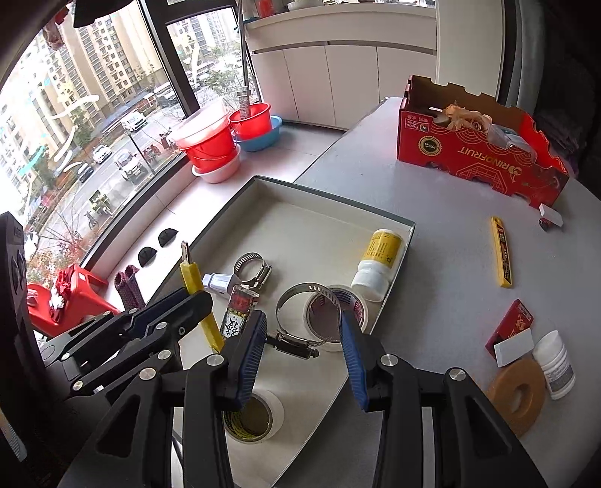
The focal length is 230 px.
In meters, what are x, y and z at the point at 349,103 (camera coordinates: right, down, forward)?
(0.257, -0.854, 1.064)

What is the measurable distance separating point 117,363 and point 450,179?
399 mm

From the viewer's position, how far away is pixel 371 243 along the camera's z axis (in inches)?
8.09

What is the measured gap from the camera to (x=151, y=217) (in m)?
1.22

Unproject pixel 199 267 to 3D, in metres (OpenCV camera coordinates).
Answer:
(-0.122, 0.013, 0.255)

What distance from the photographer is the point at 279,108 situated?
138.3 centimetres

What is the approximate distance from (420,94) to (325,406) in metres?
0.56

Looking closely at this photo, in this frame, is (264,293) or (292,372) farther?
(264,293)

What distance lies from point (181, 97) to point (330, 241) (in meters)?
1.44

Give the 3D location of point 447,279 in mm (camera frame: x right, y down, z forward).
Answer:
(149, 24, 205)

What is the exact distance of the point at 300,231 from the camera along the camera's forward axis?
0.26 meters

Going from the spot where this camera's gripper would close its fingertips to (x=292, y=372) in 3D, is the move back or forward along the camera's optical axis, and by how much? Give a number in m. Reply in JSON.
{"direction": "forward", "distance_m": 0.054}

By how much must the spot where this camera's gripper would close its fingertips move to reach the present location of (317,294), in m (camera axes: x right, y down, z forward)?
(0.010, -0.006, 0.059)

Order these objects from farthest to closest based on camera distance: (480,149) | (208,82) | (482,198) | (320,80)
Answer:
(208,82)
(320,80)
(482,198)
(480,149)

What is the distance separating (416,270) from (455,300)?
5.2 cm

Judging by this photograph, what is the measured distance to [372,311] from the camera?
0.17 meters

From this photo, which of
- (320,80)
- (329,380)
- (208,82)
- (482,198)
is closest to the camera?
(329,380)

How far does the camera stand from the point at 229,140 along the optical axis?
1139 millimetres

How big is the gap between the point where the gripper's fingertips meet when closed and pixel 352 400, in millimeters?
100

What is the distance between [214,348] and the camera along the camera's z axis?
0.17 meters

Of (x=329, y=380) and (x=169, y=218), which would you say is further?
(x=169, y=218)

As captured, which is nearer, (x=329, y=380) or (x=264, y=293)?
(x=329, y=380)

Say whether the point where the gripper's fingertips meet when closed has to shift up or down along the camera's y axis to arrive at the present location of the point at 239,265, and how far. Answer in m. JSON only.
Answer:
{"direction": "up", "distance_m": 0.027}

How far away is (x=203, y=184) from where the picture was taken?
4.282ft

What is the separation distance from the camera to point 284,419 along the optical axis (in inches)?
6.35

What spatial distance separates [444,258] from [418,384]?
196 mm

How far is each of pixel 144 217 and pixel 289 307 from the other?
1.40 meters
